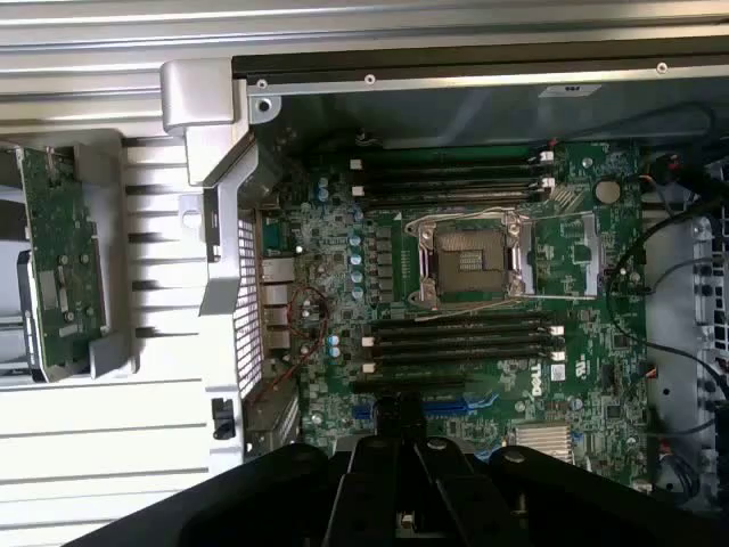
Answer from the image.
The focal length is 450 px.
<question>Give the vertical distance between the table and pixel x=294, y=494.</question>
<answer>It's 27.8 cm up.</answer>
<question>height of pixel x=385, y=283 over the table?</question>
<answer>It's 1.6 cm up.</answer>
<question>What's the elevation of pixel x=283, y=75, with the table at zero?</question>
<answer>Its height is 16.1 cm.</answer>
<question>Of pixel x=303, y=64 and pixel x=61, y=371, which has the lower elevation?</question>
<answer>Pixel x=61, y=371 is lower.</answer>
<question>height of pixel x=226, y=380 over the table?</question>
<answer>It's 16.2 cm up.</answer>
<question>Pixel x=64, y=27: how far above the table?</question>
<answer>It's 0.0 cm up.</answer>
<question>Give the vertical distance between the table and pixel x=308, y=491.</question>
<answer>It's 27.5 cm up.</answer>
